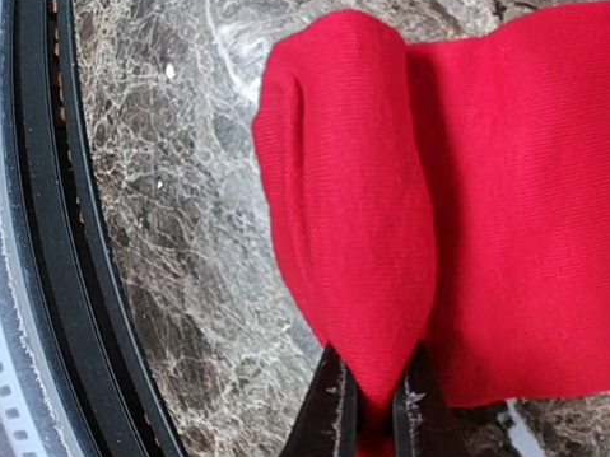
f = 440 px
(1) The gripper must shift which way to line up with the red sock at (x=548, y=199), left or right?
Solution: right
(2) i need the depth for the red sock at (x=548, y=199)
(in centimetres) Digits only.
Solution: 8.0
